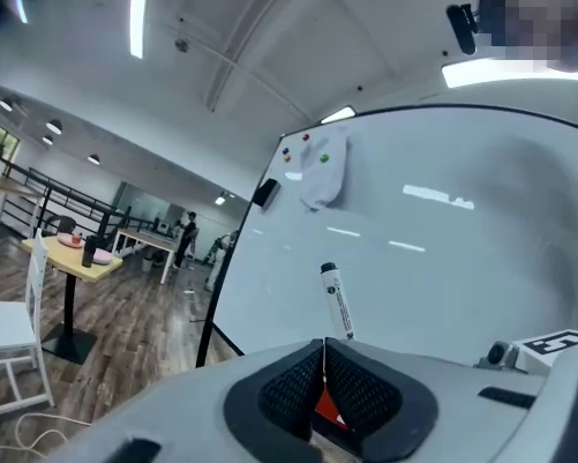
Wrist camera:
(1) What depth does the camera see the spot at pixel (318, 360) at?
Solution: Approximately 8.5cm.
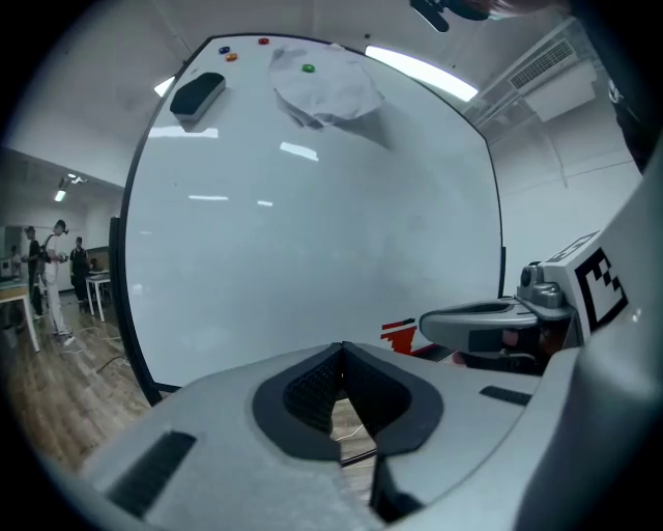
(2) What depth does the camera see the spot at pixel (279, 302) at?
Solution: Approximately 24.2cm.
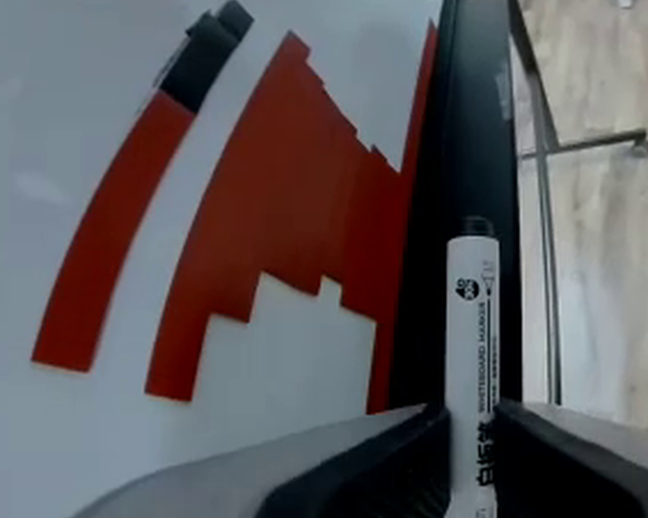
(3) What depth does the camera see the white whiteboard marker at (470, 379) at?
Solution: Approximately 9.4cm.
